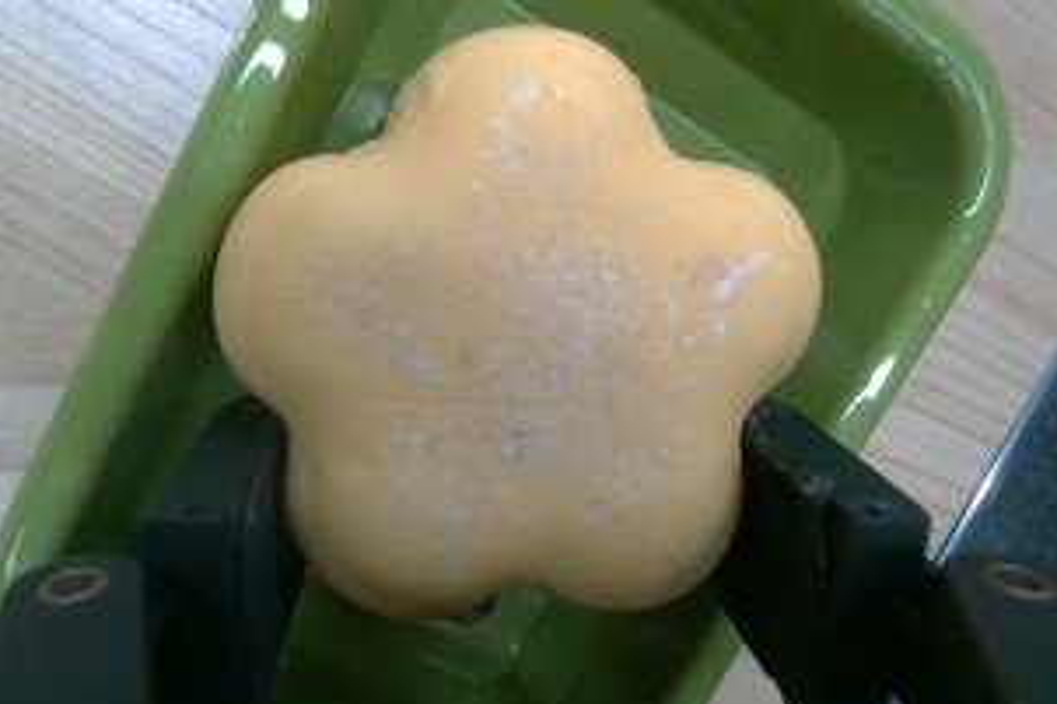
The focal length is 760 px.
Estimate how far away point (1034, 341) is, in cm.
14.8
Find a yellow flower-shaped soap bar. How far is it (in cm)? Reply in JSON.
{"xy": [516, 288], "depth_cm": 7.1}
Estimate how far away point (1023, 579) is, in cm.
6.7
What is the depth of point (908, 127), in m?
0.11
